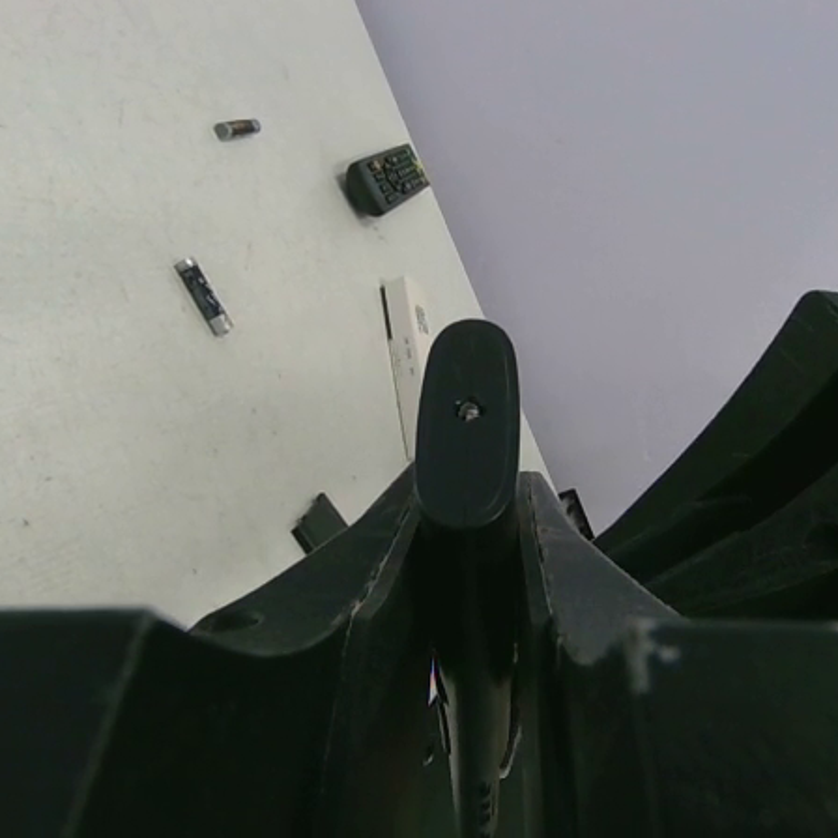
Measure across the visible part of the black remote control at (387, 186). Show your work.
Actual size ≈ 4.6 cm
Endpoints: (372, 155), (397, 206)
Size in the image = √((397 - 372)² + (206 - 155)²) = 57 px
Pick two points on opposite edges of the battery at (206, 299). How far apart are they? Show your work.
Actual size ≈ 4.3 cm
Endpoints: (183, 261), (226, 333)
Size in the image = √((226 - 183)² + (333 - 261)²) = 84 px
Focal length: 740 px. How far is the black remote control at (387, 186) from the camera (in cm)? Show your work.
Distance from the camera = focal length × actual size / size in the image = 740 × 4.6 / 57 = 59.7 cm
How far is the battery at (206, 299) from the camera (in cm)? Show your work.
Distance from the camera = focal length × actual size / size in the image = 740 × 4.3 / 84 = 37.9 cm
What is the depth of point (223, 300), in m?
0.407
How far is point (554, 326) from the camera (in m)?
0.823
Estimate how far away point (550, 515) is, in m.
0.113
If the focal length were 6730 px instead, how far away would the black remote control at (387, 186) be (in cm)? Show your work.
Distance from the camera = focal length × actual size / size in the image = 6730 × 4.6 / 57 = 543.1 cm
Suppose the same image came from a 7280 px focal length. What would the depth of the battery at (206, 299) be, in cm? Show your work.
Distance from the camera = focal length × actual size / size in the image = 7280 × 4.3 / 84 = 372.7 cm
